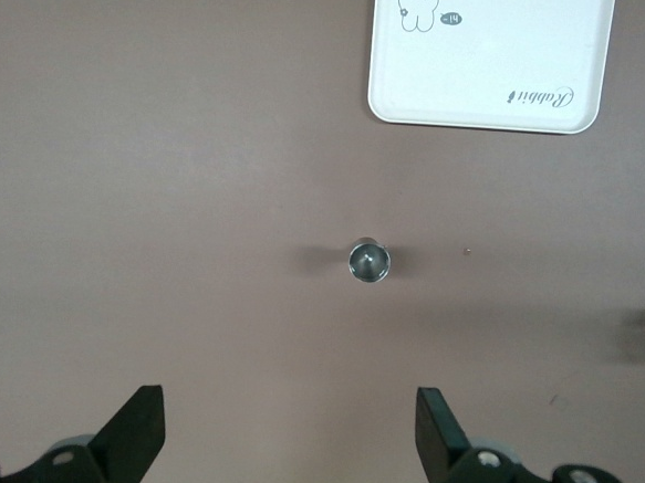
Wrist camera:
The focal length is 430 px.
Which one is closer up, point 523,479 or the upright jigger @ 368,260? Point 523,479
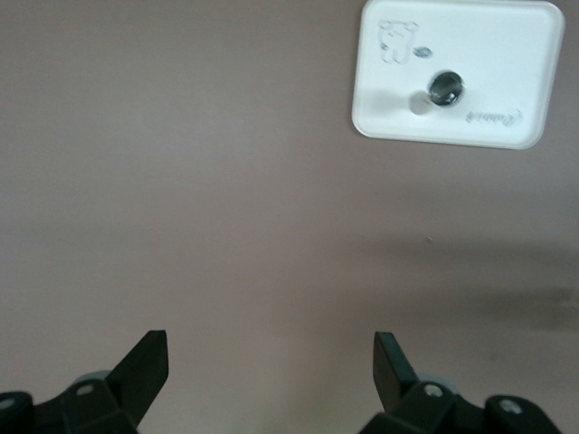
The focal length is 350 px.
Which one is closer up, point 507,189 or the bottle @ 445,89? The bottle @ 445,89
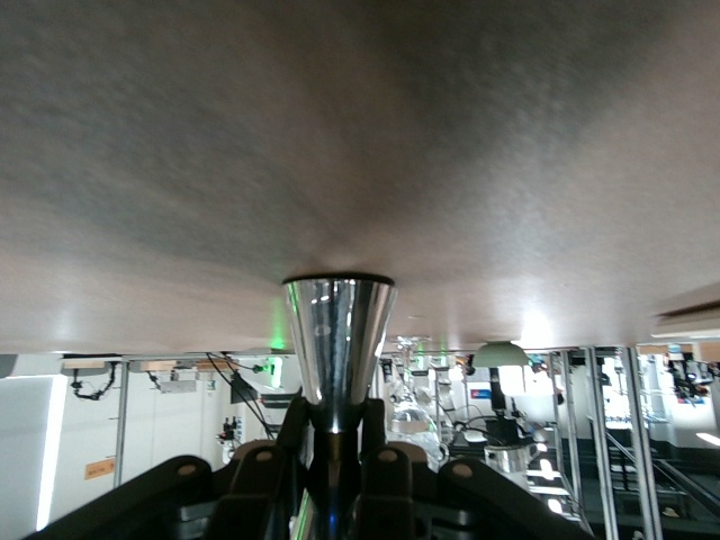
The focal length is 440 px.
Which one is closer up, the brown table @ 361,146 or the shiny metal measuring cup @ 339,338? The brown table
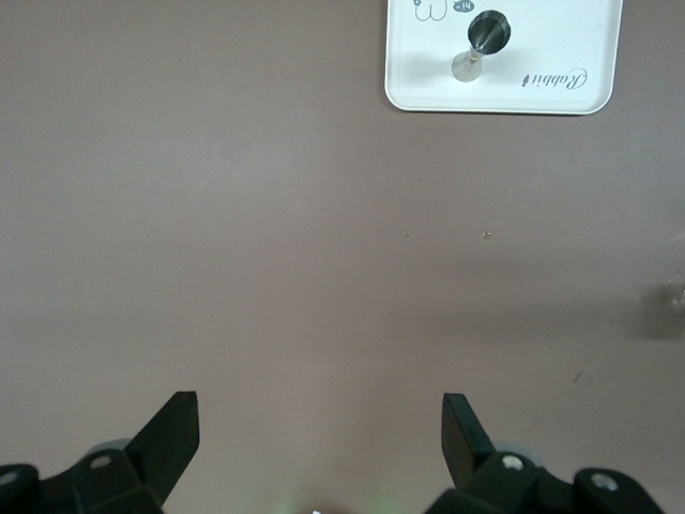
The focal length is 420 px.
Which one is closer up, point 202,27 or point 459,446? Point 459,446
